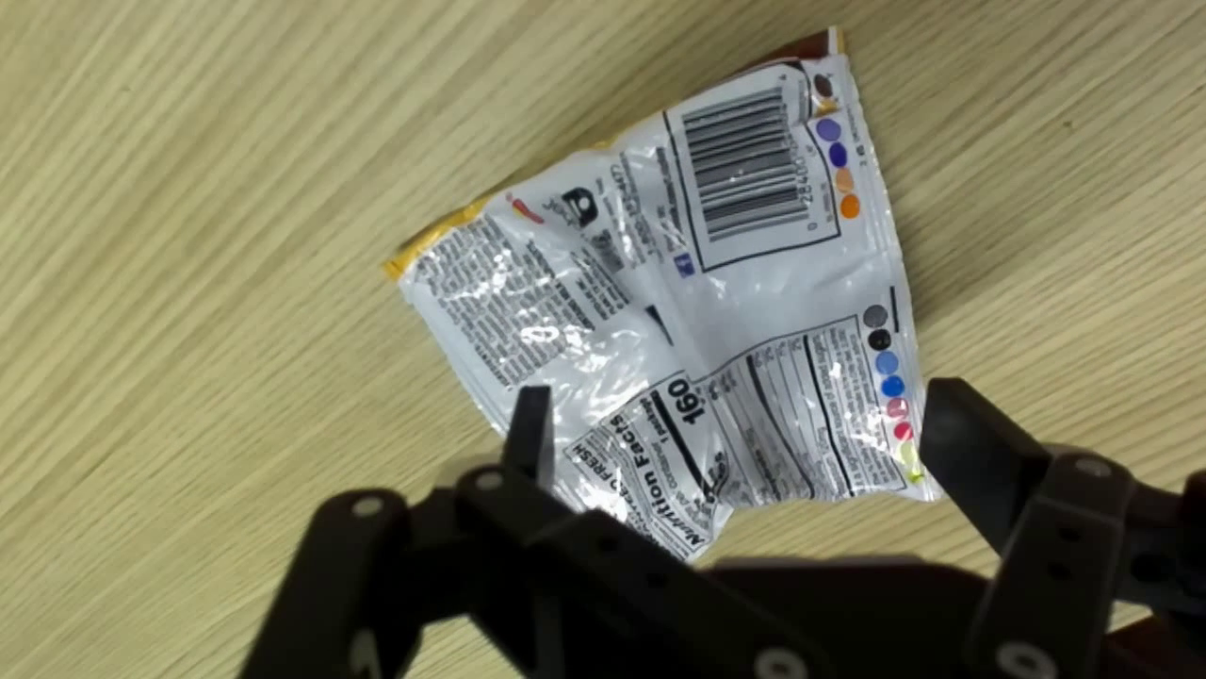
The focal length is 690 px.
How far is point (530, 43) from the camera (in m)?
0.173
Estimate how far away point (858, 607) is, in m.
0.090
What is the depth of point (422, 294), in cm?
19.6
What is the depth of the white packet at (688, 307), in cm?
19.9
